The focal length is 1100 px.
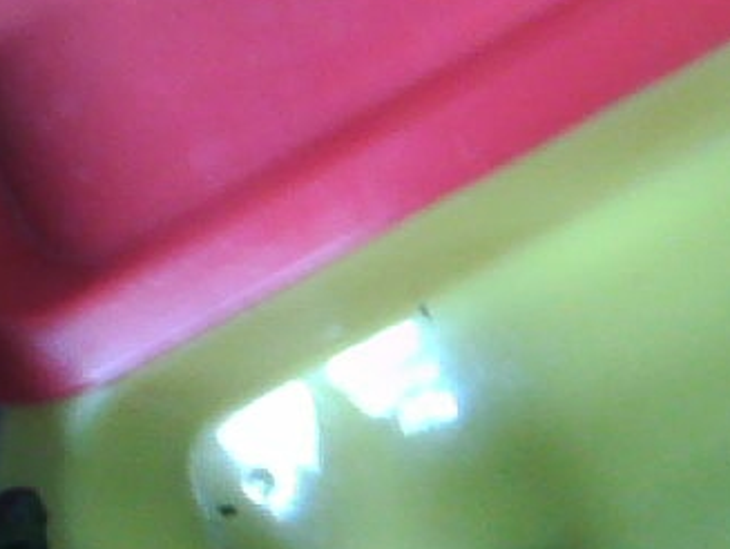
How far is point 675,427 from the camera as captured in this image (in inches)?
7.81

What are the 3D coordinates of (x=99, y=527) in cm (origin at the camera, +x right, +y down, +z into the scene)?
(-4.4, 4.2, 18.5)

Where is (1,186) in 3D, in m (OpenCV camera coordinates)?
(-0.070, -0.017, 0.214)

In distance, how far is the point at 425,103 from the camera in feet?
0.577

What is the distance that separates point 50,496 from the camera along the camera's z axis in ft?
0.591

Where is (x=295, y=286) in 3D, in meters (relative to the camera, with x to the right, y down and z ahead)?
(-0.011, 0.002, 0.179)

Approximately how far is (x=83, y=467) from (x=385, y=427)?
0.055 m

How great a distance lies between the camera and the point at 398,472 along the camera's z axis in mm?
205

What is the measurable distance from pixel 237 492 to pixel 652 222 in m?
0.092

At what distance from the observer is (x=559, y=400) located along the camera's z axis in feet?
0.661

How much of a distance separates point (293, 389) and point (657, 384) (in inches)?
2.65

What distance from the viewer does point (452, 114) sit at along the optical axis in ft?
0.569

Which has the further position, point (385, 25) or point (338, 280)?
point (385, 25)

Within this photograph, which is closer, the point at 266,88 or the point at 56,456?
the point at 56,456

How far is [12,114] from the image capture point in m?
0.215

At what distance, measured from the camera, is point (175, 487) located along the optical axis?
0.205 m

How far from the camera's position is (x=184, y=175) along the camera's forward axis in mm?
211

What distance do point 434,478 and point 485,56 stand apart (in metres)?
0.078

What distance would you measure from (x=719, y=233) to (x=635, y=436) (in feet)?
0.131

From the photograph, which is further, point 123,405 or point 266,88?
point 266,88
